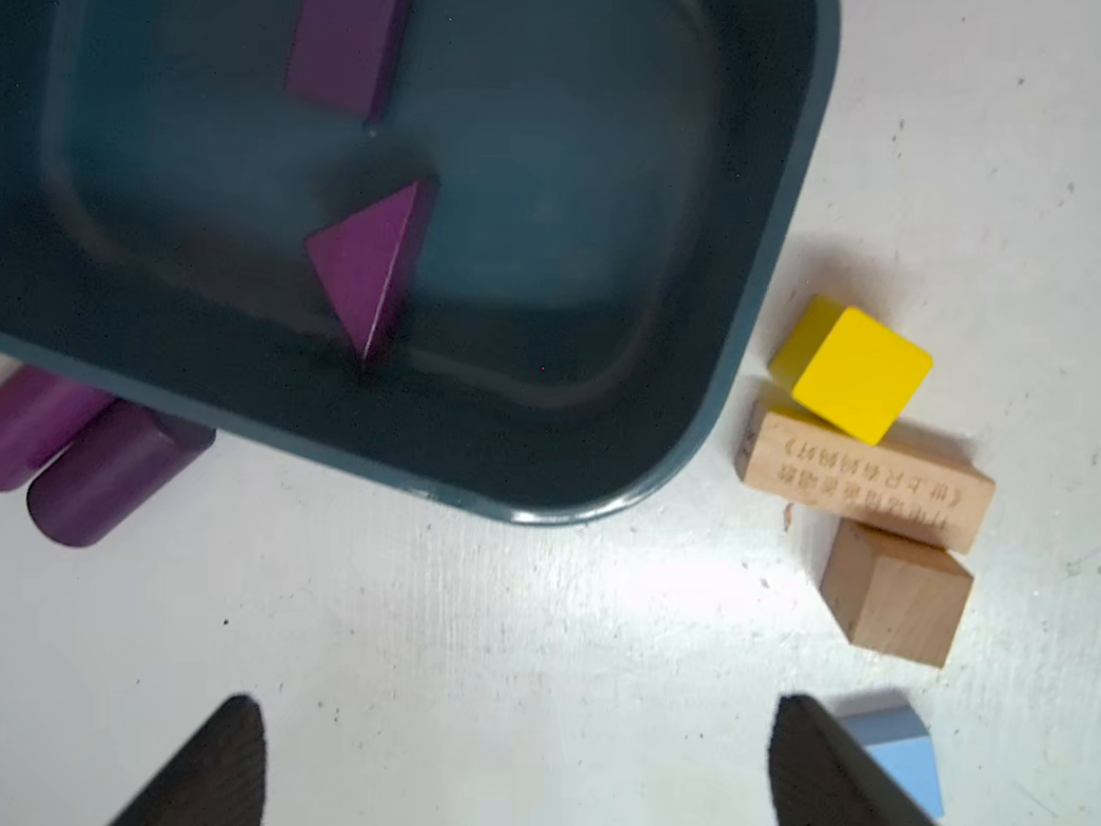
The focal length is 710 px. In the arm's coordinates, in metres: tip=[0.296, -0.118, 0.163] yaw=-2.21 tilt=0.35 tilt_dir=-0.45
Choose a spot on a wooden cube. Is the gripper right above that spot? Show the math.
Wooden cube: at (893, 585)
Spot straight below the gripper: (538, 506)
Error right in the image ≈ 0.106 m
Error up in the image ≈ -0.033 m
Image right, in the arm's axes = (cos(yaw), sin(yaw)) = (cos(-2.21), sin(-2.21)) = (-0.597, -0.803)
Image up, in the arm's axes = (-sin(yaw), cos(yaw)) = (0.803, -0.597)
Move = error right · image right + error up · image up = 0.106 · (-0.597, -0.803) + (-0.033) · (0.803, -0.597) = (-0.090, -0.065) m
Target = tip + move = (0.296, -0.118) + (-0.090, -0.065) = (0.206, -0.183) m
Distance to move = √((-0.090)² + (-0.065)²) = 0.111 m
Lined up (within 0.02 m)? 0.111 ≥ 0.02, so no
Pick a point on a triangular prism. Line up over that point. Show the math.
Triangular prism: at (359, 252)
Spot straight below the gripper: (538, 506)
Error right in the image ≈ -0.054 m
Error up in the image ≈ 0.061 m
Image right, in the arm's axes = (cos(yaw), sin(yaw)) = (cos(-2.21), sin(-2.21)) = (-0.597, -0.803)
Image up, in the arm's axes = (-sin(yaw), cos(yaw)) = (0.803, -0.597)
Move = error right · image right + error up · image up = -0.054 · (-0.597, -0.803) + 0.061 · (0.803, -0.597) = (0.081, 0.007) m
Target = tip + move = (0.296, -0.118) + (0.081, 0.007) = (0.377, -0.111) m
Distance to move = √(0.081² + 0.007²) = 0.081 m
Lined up before the move (within 0.02 m)? 0.081 ≥ 0.02, so no
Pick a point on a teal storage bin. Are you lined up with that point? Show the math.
Teal storage bin: at (93, 177)
Spot straight below the gripper: (538, 506)
Error right in the image ≈ -0.155 m
Error up in the image ≈ 0.085 m
Image right, in the arm's axes = (cos(yaw), sin(yaw)) = (cos(-2.21), sin(-2.21)) = (-0.597, -0.803)
Image up, in the arm's axes = (-sin(yaw), cos(yaw)) = (0.803, -0.597)
Move = error right · image right + error up · image up = -0.155 · (-0.597, -0.803) + 0.085 · (0.803, -0.597) = (0.161, 0.074) m
Target = tip + move = (0.296, -0.118) + (0.161, 0.074) = (0.457, -0.044) m
Distance to move = √(0.161² + 0.074²) = 0.177 m
Lined up (within 0.02 m)? 0.177 ≥ 0.02, so no
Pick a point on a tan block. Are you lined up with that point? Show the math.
Tan block: at (922, 497)
Spot straight below the gripper: (538, 506)
Error right in the image ≈ 0.120 m
Error up in the image ≈ -0.013 m
Image right, in the arm's axes = (cos(yaw), sin(yaw)) = (cos(-2.21), sin(-2.21)) = (-0.597, -0.803)
Image up, in the arm's axes = (-sin(yaw), cos(yaw)) = (0.803, -0.597)
Move = error right · image right + error up · image up = 0.120 · (-0.597, -0.803) + (-0.013) · (0.803, -0.597) = (-0.082, -0.089) m
Target = tip + move = (0.296, -0.118) + (-0.082, -0.089) = (0.214, -0.207) m
Distance to move = √((-0.082)² + (-0.089)²) = 0.121 m
Lined up (within 0.02 m)? 0.121 ≥ 0.02, so no
